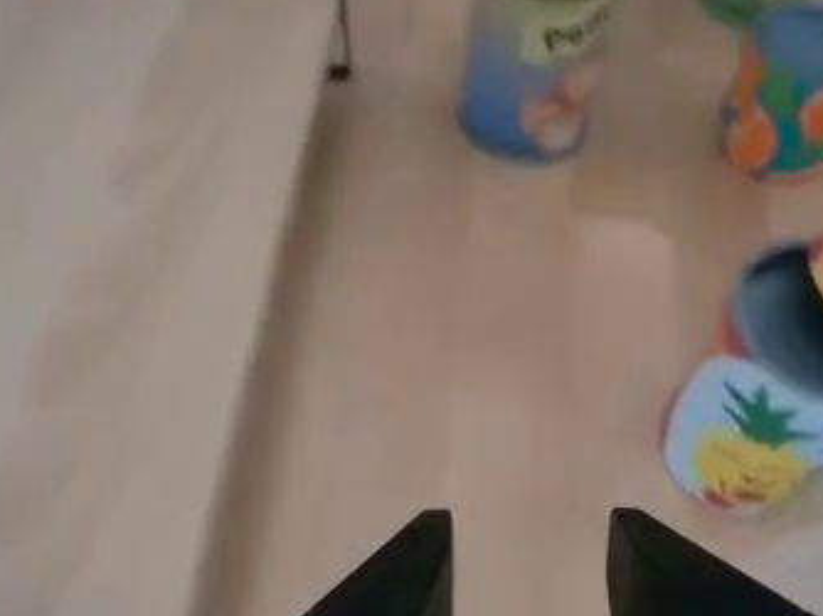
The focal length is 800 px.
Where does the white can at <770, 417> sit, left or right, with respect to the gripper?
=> right
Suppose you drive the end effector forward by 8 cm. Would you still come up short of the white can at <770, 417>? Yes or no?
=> yes
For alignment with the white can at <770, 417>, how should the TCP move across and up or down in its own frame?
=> 8.8 cm right; 3.4 cm down
